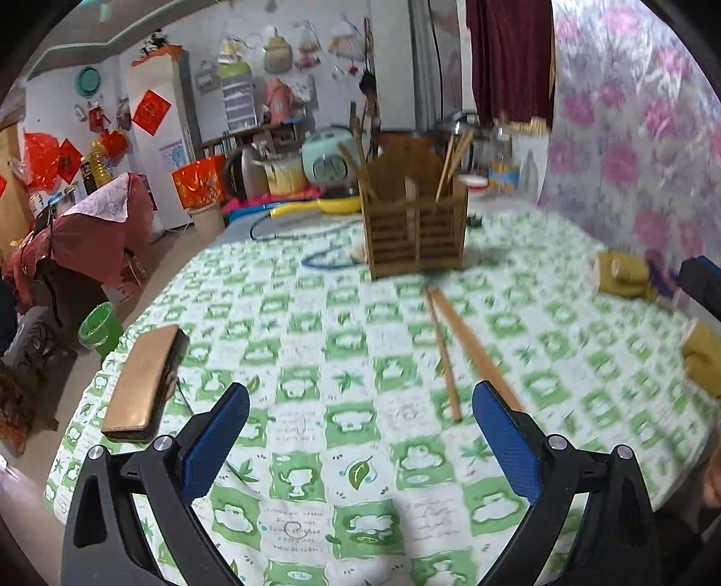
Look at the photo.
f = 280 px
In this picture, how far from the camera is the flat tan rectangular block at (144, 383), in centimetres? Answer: 22.4 centimetres
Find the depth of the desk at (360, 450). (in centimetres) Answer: 19.1 centimetres
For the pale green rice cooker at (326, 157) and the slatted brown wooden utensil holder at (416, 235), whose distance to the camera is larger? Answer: the pale green rice cooker
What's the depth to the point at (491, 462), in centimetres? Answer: 16.8 centimetres
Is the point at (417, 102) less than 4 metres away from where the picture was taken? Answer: yep
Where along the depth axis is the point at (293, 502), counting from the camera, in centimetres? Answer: 15.5 centimetres
